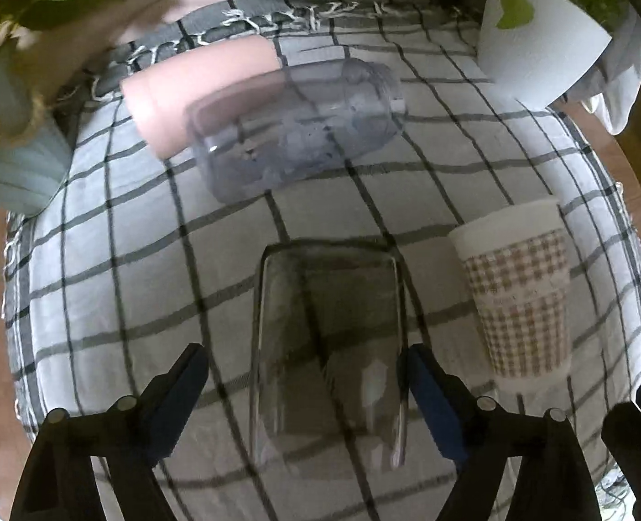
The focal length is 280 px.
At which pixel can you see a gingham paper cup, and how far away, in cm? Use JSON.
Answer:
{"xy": [520, 299], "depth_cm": 10.5}

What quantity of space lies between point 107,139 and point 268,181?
19.9cm

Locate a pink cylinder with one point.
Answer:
[196, 94]

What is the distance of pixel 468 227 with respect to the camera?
11.9cm

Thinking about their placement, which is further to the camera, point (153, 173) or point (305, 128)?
point (153, 173)

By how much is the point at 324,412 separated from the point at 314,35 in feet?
1.081

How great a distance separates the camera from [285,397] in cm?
13.8

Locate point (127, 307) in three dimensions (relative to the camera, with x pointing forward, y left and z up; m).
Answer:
(0.150, 0.124, -0.029)

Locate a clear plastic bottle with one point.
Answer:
[299,130]

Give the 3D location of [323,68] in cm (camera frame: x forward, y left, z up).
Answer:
(13.0, -0.3, 10.6)

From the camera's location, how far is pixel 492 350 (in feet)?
0.412

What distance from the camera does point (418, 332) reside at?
148mm

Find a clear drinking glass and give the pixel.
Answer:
(328, 354)

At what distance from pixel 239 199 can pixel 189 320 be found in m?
0.076

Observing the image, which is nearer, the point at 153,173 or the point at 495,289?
the point at 495,289

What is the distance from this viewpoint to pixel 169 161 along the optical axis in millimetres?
182

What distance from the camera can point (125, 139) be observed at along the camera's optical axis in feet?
0.628

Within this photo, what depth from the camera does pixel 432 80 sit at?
0.701 ft

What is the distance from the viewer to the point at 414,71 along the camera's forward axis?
21.7 cm

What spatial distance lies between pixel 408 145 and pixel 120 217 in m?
0.219

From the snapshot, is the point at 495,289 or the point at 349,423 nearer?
the point at 495,289
